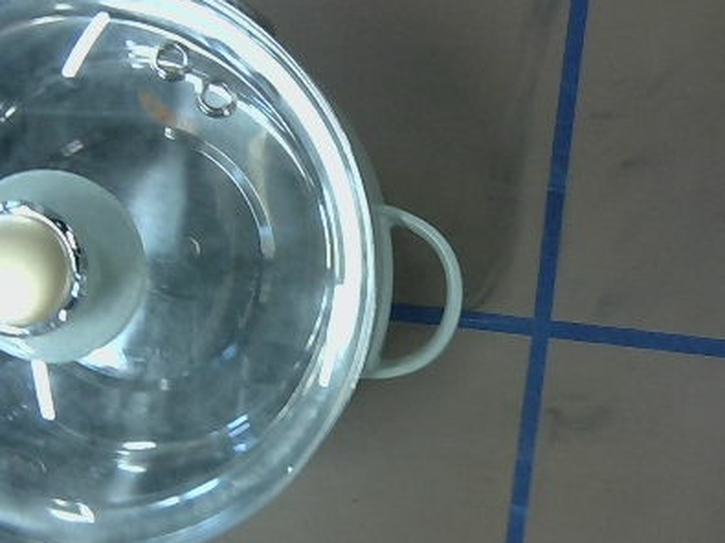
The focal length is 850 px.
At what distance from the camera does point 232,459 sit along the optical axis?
351 mm

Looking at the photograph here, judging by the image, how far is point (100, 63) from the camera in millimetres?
369

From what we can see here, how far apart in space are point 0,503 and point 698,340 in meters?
0.359

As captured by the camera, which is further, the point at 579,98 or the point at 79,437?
the point at 579,98

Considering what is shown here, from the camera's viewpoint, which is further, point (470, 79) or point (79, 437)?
point (470, 79)

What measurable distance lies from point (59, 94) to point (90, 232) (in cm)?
11.2

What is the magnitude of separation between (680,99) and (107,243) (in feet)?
1.040

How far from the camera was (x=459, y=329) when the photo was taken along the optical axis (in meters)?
0.469

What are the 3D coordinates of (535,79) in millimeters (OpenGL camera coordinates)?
(94, 104, -459)

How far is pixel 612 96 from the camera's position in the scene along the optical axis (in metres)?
0.458

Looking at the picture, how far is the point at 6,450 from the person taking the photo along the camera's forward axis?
0.376 m

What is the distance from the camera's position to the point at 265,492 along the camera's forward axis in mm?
337

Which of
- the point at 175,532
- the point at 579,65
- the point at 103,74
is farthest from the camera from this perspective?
the point at 579,65

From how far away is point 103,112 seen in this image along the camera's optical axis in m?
0.377

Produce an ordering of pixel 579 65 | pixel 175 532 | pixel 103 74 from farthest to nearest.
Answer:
pixel 579 65 → pixel 103 74 → pixel 175 532

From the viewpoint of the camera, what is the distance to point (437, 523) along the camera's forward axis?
0.477 meters

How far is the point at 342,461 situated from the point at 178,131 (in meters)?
0.207

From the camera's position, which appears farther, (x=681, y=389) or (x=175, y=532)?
(x=681, y=389)

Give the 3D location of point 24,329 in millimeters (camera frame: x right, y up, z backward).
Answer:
(-110, -19, -281)

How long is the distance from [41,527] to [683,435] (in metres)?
0.333

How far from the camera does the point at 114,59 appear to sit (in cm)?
36.7

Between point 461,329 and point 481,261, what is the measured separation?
0.039m

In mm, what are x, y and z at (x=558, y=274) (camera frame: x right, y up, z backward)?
(109, -2, -465)
